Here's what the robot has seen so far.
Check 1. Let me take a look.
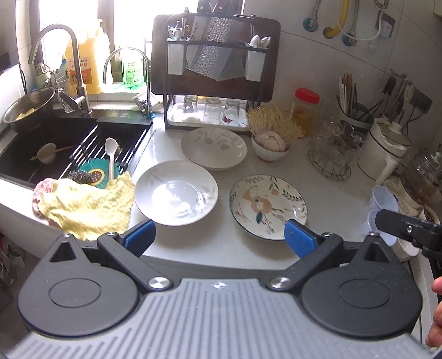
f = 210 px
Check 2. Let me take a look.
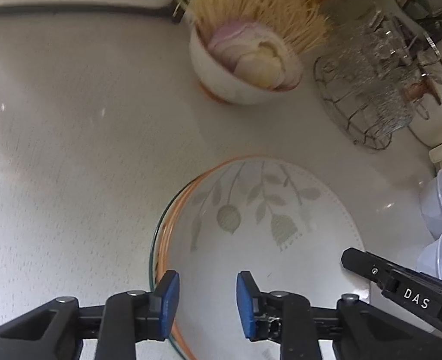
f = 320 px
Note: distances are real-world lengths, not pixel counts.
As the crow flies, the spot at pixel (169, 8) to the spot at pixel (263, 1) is 12.4 centimeters.
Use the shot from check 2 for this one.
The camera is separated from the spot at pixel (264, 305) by 10.5 centimeters.
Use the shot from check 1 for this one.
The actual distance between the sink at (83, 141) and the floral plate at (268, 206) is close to 62.6 centimeters.
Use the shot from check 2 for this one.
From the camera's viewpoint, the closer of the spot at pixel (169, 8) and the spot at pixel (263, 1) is the spot at pixel (263, 1).
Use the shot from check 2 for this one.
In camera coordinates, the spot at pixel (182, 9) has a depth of 34.3 centimeters.
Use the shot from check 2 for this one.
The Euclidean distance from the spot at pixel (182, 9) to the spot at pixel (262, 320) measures 35.2 centimeters.
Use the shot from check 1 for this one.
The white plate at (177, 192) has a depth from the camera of 47.8 centimeters.
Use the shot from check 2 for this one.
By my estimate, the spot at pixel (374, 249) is 35.7 centimeters from the camera.
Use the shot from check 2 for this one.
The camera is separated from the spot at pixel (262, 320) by 10.0 centimeters.
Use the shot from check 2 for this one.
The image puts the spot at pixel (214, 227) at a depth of 24.3 centimeters.
